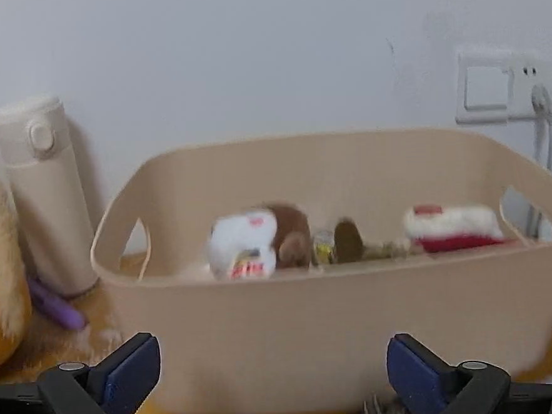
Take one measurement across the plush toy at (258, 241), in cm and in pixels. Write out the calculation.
Real span ≈ 6.5 cm
Endpoints: (206, 252), (309, 232)
Apparent span = √((309 - 206)² + (252 - 232)²) = 105 px
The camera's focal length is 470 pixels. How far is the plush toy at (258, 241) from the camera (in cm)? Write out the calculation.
Depth = focal length × real span / apparent span = 470 × 6.5 / 105 = 29.1 cm
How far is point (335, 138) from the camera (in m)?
0.394
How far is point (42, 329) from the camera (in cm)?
37.0
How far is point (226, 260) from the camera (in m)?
0.284
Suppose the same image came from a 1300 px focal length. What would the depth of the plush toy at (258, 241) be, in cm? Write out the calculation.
Depth = focal length × real span / apparent span = 1300 × 6.5 / 105 = 80.5 cm
